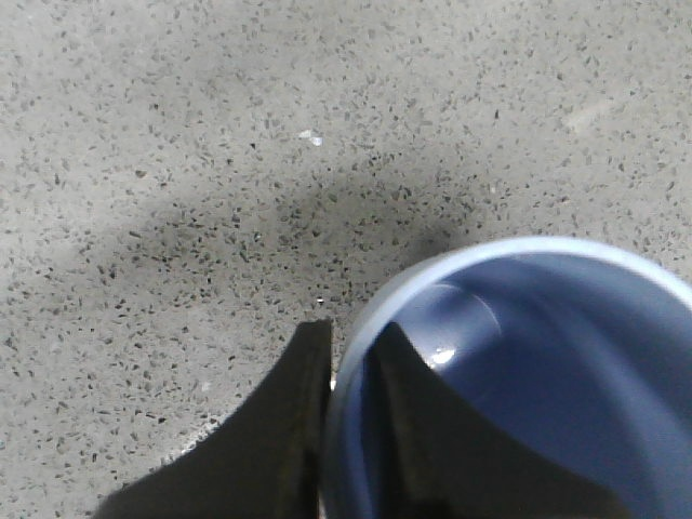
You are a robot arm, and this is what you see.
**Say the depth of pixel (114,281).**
The camera is 18.6 centimeters from pixel (114,281).

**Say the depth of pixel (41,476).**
The camera is 18.2 centimeters from pixel (41,476).

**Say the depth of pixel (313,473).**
The camera is 8.6 centimeters from pixel (313,473).

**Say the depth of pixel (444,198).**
The camera is 20.0 centimeters from pixel (444,198).

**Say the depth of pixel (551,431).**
The camera is 15.5 centimeters from pixel (551,431).

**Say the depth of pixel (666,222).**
The camera is 20.9 centimeters from pixel (666,222).

